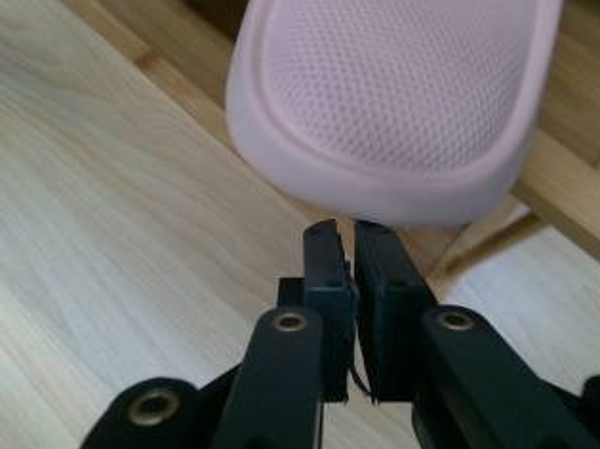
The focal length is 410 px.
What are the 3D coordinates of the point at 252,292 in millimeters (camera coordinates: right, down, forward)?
(-35, 50, 307)

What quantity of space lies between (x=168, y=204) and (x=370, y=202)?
260 mm

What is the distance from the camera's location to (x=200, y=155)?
34.2cm

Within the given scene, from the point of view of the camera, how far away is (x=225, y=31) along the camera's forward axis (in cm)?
37.4

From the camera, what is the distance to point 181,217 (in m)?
0.325

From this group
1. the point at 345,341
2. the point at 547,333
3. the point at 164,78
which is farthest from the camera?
the point at 164,78

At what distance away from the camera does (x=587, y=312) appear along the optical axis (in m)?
0.306

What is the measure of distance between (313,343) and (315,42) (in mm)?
87

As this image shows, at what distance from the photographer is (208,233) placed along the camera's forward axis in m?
0.321

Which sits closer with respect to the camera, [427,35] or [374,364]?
[374,364]

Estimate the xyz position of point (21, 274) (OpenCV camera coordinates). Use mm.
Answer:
(-206, 37, 310)

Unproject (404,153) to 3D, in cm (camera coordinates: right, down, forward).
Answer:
(2.6, -1.8, 10.1)

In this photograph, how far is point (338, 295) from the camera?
79 millimetres

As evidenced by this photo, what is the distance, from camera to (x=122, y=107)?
0.354 metres

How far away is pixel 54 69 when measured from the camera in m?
0.366

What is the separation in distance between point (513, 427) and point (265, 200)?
0.948ft

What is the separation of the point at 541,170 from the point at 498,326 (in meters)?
0.206

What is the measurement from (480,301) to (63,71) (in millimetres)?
398

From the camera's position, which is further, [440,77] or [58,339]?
[58,339]

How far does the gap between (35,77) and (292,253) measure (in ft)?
0.900

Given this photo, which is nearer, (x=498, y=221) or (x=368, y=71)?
(x=368, y=71)

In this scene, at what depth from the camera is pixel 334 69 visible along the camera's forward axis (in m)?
0.118

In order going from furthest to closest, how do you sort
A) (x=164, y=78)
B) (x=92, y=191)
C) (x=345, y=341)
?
(x=164, y=78) > (x=92, y=191) > (x=345, y=341)
